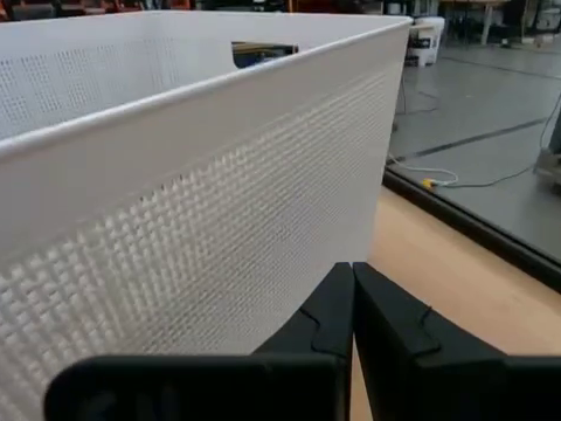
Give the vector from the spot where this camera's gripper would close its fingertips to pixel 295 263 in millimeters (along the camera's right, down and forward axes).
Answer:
(-11, 11, 106)

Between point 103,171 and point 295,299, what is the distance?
0.16 metres

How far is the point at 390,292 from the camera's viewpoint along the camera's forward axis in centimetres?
8.1

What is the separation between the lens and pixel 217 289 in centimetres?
15.6

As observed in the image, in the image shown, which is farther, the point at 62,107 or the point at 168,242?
the point at 62,107

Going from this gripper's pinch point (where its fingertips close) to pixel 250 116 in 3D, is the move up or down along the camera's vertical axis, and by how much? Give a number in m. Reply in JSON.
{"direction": "up", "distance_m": 0.053}

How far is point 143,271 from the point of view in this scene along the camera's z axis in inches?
4.72

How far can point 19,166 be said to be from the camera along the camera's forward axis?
0.271 feet

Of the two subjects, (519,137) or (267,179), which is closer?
(267,179)

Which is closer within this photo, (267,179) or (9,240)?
(9,240)

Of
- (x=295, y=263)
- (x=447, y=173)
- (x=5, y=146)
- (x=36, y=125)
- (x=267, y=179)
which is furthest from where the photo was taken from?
(x=447, y=173)

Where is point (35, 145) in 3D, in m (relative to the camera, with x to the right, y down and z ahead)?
(-0.051, -0.014, 0.083)

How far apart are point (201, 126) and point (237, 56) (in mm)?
288

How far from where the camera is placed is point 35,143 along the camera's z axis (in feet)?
0.27

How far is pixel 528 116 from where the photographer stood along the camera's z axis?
3387 millimetres

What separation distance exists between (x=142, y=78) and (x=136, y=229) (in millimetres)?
380

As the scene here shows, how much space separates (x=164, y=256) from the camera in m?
0.12

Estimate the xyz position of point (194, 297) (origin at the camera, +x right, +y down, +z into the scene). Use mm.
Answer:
(-32, 33, 145)

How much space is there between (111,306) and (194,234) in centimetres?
3.4

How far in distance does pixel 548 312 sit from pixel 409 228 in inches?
6.10

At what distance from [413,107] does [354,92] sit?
3991mm

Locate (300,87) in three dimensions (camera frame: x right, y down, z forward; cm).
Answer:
(0.9, -5.1, 15.7)

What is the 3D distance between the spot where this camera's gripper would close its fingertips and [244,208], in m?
0.06

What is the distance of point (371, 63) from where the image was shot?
213 millimetres

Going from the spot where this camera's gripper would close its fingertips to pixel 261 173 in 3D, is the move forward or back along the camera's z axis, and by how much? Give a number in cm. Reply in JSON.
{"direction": "forward", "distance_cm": 4.8}

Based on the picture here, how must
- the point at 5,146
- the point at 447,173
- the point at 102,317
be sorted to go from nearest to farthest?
the point at 5,146, the point at 102,317, the point at 447,173

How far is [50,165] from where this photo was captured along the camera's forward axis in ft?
0.29
